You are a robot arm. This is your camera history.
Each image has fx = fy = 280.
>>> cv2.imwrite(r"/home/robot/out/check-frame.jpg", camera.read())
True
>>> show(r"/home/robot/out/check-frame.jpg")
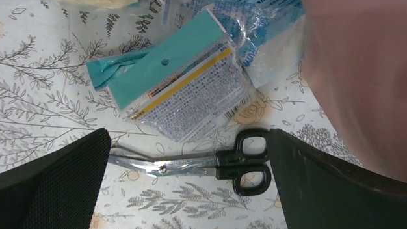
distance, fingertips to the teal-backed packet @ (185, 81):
0.033 m
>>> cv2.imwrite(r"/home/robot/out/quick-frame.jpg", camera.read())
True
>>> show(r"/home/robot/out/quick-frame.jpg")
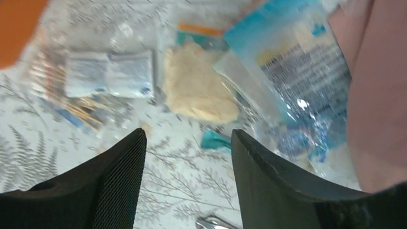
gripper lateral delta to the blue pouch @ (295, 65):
0.101 m right
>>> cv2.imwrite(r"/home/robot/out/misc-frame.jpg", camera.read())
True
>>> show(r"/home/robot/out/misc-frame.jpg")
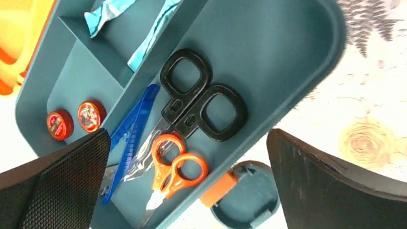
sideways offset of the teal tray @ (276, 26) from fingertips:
0.047 m right
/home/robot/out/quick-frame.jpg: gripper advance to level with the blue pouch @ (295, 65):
0.114 m
